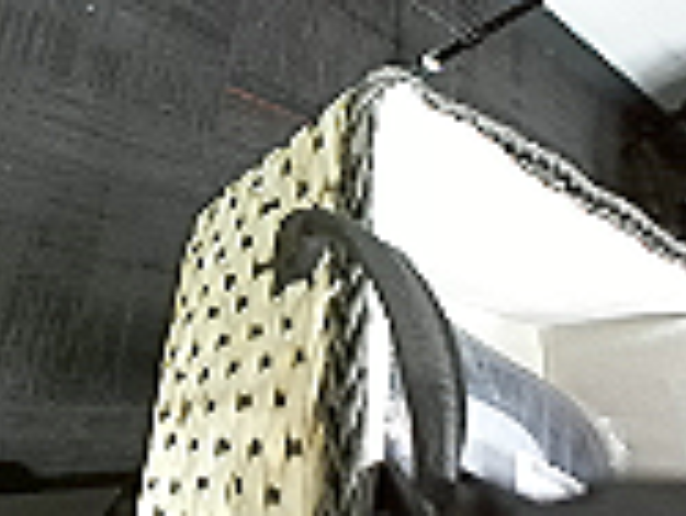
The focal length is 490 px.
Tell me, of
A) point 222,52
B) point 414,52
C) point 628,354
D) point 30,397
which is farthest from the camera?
point 414,52

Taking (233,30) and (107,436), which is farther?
(233,30)

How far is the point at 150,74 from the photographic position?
812 mm

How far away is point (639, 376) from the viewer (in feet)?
1.358

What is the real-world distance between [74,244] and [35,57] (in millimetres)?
280

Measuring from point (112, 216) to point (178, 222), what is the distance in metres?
0.104

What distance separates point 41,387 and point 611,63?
6.205ft

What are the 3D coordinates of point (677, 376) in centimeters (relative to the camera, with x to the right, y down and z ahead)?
(26.4, 9.3, 39.7)

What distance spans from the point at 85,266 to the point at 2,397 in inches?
8.04

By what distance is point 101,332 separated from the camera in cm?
70.3

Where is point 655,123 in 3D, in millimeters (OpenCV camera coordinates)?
(1226, -527, 2002)

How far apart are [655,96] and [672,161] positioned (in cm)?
33.7

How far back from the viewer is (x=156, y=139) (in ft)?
2.624

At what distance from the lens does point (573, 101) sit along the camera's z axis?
1.742 metres

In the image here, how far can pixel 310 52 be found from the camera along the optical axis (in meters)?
1.038

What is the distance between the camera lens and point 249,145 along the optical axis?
91.2 cm

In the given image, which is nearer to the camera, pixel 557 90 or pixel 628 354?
pixel 628 354

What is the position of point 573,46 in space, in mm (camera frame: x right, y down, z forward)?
(745, -684, 1646)

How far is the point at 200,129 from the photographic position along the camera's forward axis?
0.853 m

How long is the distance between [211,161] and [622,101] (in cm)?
169.1

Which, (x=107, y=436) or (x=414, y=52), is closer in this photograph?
(x=107, y=436)

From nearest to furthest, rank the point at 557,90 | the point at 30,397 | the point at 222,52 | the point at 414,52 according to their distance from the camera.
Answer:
the point at 30,397 < the point at 222,52 < the point at 414,52 < the point at 557,90

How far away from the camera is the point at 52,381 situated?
65.4 cm
